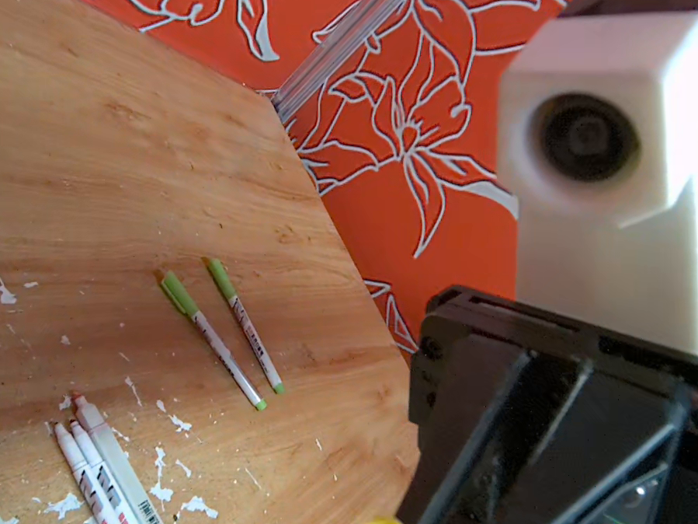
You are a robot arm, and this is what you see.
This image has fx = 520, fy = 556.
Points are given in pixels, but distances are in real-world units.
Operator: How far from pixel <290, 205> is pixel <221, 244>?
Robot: 206mm
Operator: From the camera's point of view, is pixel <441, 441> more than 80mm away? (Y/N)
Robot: Y
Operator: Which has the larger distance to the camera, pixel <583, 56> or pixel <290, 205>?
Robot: Pixel <290, 205>
